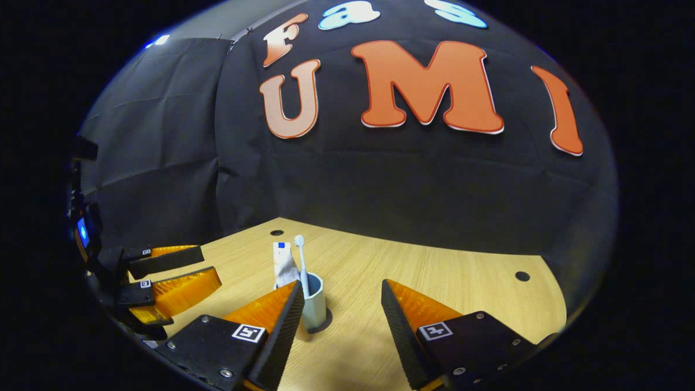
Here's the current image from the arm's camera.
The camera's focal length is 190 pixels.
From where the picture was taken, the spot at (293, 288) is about 12.3 cm away.
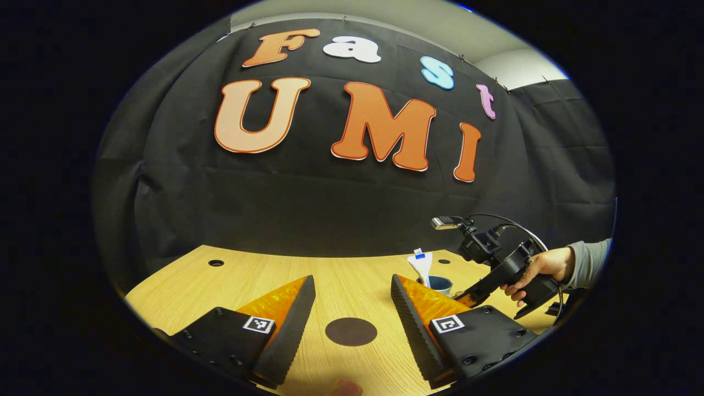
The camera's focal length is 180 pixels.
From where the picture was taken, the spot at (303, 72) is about 43.4 cm away.
